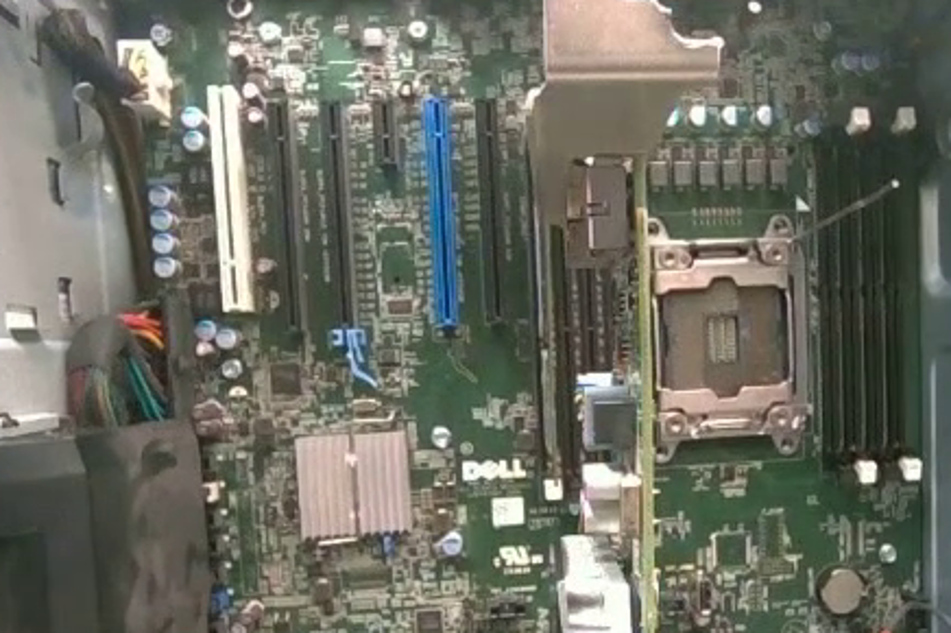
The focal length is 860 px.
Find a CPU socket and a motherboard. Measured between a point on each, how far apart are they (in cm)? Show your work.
CPU socket: at (727, 295), depth ≈ 36.5 cm
Motherboard: at (398, 476), depth ≈ 35.4 cm
Gap across the image ≈ 15.8 cm
Depth gap = 36.5 - 35.4 = 1.1 cm
Distance = √(gap across the image² + depth gap²) = √(15.8² + 1.1²) = 15.8 cm
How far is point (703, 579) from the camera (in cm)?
36.5
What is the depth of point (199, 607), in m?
0.318
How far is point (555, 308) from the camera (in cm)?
35.5
